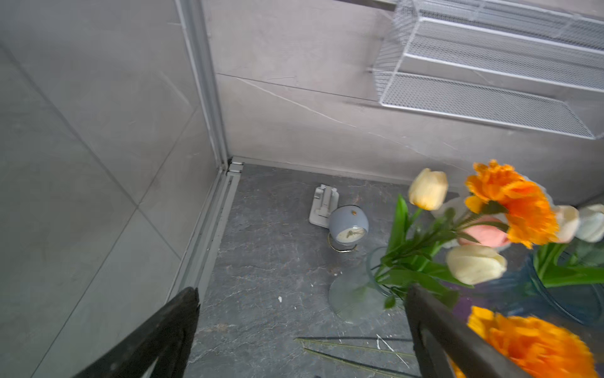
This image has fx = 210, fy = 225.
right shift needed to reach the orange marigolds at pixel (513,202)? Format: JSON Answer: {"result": true}
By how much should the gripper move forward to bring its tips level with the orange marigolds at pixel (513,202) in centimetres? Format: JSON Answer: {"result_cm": 9.3}
